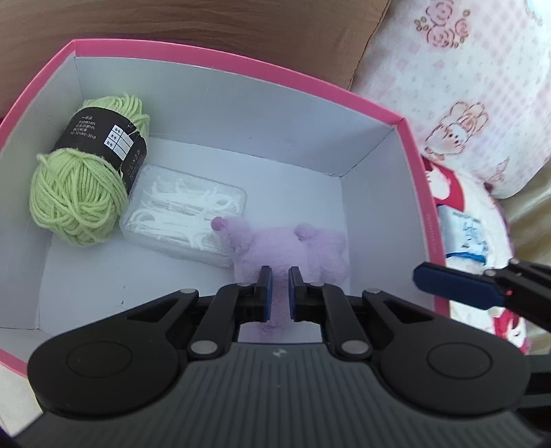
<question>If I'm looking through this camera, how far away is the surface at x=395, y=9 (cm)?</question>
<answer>21.3</answer>
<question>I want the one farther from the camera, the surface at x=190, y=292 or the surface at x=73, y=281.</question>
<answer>surface at x=73, y=281</answer>
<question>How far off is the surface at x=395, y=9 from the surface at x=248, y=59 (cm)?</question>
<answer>22.4</answer>
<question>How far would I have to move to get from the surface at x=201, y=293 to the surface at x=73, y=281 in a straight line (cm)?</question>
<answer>10.7</answer>
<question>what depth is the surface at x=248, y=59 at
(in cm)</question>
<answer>15.2</answer>
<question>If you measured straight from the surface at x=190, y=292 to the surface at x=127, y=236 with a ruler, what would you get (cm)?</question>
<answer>11.1</answer>
